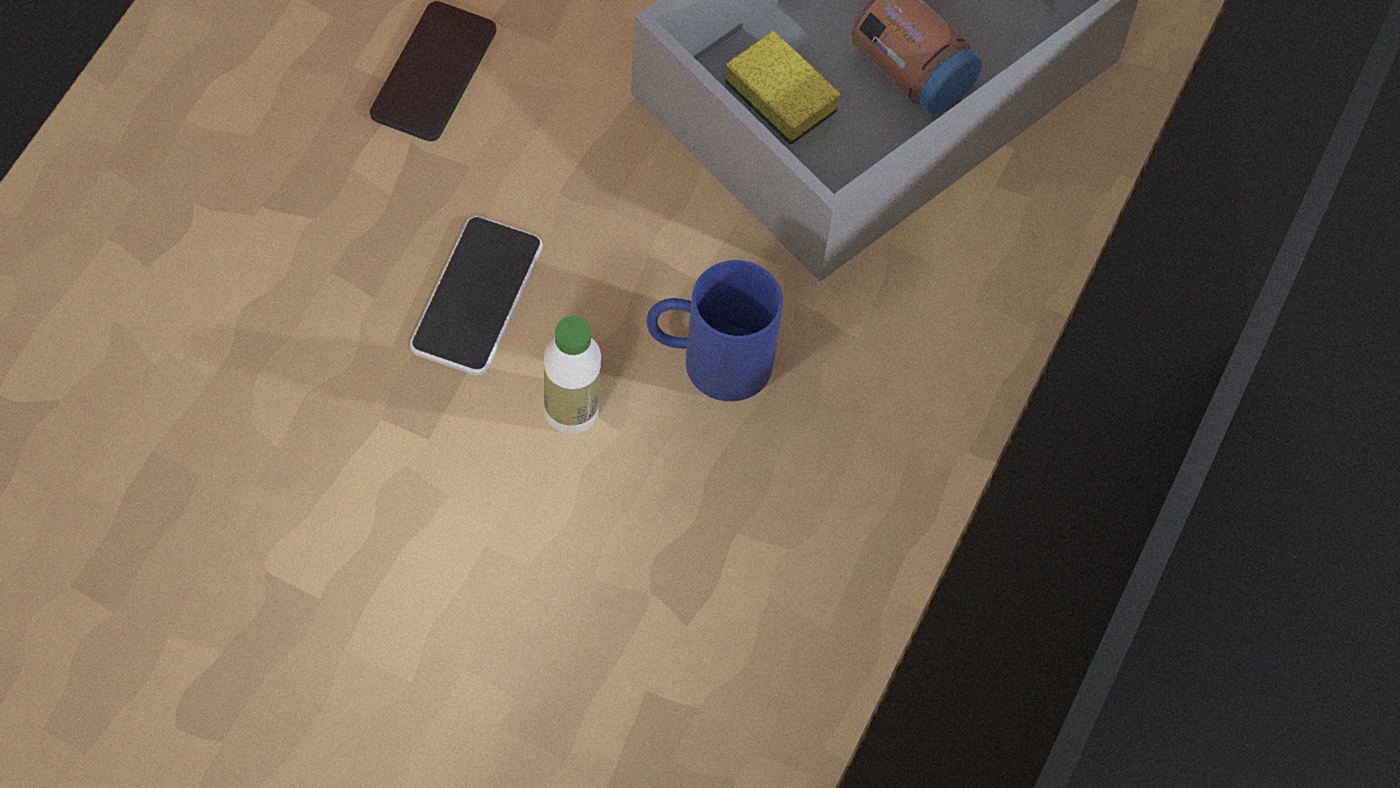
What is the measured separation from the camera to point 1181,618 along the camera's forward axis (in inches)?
131.19

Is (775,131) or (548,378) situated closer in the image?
(548,378)

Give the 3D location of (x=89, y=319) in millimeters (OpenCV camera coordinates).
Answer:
(-530, -65, 2415)

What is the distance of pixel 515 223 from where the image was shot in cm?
248.4

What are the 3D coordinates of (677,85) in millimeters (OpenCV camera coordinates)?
(-20, -274, 2466)

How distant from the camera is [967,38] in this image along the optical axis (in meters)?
2.603

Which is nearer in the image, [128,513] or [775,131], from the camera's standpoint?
[128,513]

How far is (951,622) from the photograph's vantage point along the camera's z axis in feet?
10.871

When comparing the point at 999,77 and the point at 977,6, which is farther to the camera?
the point at 977,6

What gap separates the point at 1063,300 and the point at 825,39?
1.125 feet

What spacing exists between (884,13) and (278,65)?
0.557 m

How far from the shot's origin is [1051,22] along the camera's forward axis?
8.584ft

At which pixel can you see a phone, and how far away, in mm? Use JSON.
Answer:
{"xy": [433, 71], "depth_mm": 2547}

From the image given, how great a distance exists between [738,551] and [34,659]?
58.6cm

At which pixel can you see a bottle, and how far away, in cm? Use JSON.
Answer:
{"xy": [572, 377], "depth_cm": 230.2}

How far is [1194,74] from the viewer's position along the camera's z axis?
3710 millimetres

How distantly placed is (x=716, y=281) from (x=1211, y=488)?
1.235 m

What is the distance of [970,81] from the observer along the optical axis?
2546 mm

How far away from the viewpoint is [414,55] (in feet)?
8.379
